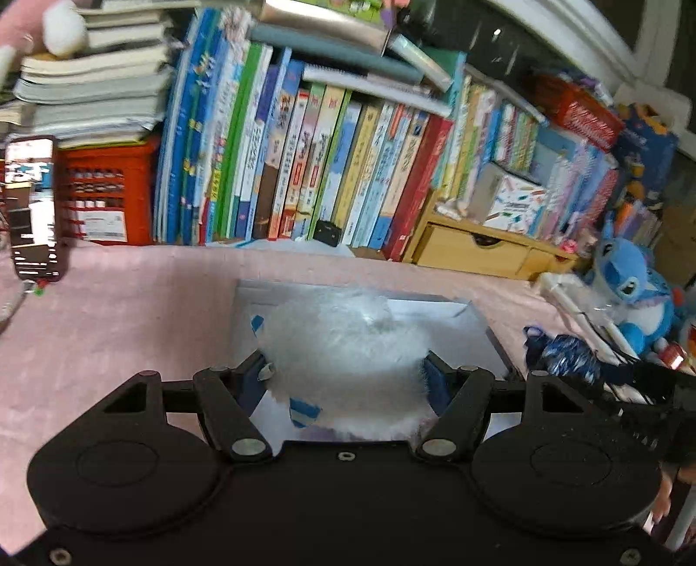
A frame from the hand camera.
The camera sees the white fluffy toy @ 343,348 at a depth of 13.2 centimetres.
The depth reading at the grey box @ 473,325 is 39.3 centimetres.
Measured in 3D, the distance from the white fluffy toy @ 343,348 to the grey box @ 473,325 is 31.0 centimetres.
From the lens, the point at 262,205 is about 42.2 centimetres away.
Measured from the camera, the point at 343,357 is 13.0 centimetres away.
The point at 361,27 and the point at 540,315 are 52.7 centimetres apart.
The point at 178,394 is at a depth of 8.2 centimetres.
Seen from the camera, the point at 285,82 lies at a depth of 32.5 centimetres.
